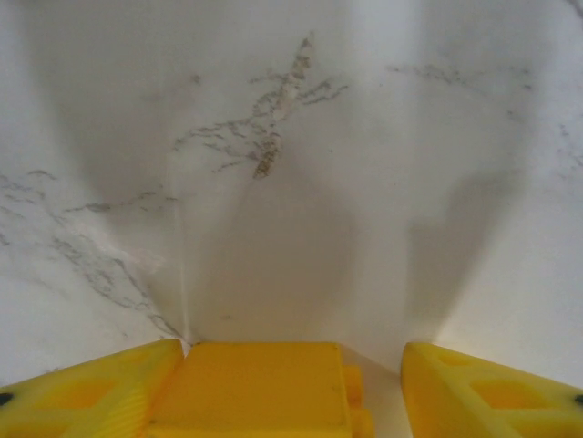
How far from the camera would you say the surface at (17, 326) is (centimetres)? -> I'd say 9.8 centimetres.
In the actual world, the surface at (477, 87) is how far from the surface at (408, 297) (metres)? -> Close to 0.053 metres.
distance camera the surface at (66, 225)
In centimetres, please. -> 9.3 centimetres.
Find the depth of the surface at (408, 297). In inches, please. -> It's roughly 3.6 inches from the lens.
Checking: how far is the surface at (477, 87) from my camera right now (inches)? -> About 3.2 inches.
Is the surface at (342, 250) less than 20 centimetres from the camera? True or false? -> True.
